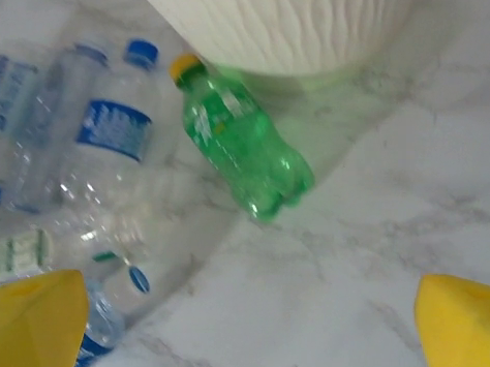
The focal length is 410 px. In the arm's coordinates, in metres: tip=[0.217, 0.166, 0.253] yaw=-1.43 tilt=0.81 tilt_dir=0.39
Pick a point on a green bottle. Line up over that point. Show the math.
Green bottle: at (241, 150)
Spot straight below the gripper: (333, 289)
Gap right in the picture ≈ -0.057 m
Gap up in the picture ≈ 0.098 m
Picture right, in the arm's axes = (cos(yaw), sin(yaw)) = (cos(-1.43), sin(-1.43)) = (0.140, -0.990)
Picture up, in the arm's axes = (-sin(yaw), cos(yaw)) = (0.990, 0.140)
Move = gap right × picture right + gap up × picture up = -0.057 × (0.140, -0.990) + 0.098 × (0.990, 0.140) = (0.089, 0.070) m
New position = tip + move = (0.217, 0.166) + (0.089, 0.070) = (0.306, 0.236) m
Length of the move = √(0.089² + 0.070²) = 0.113 m
Already lined up (within 0.02 m)? 0.113 ≥ 0.02, so no
